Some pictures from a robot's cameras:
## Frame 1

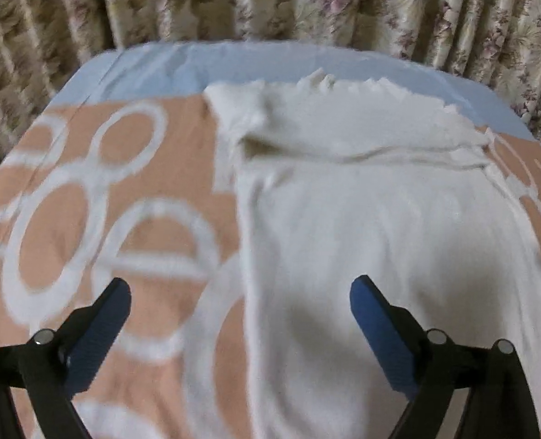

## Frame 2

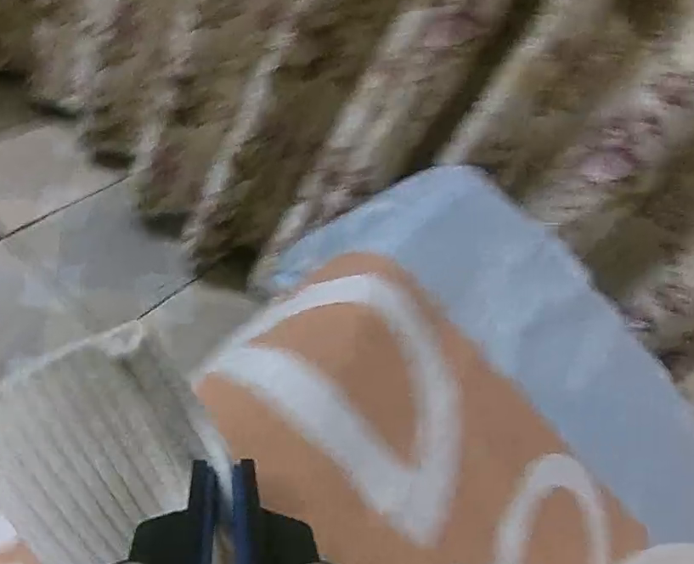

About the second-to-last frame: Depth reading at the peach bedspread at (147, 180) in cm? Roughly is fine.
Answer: The camera is 27 cm from the peach bedspread at (147, 180).
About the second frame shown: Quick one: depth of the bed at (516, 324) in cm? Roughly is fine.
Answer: Maybe 38 cm.
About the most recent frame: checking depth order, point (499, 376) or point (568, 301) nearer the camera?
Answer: Point (499, 376), it seems.
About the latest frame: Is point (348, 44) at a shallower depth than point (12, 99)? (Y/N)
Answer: Y
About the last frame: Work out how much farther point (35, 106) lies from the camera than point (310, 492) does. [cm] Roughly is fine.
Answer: 91 cm farther.
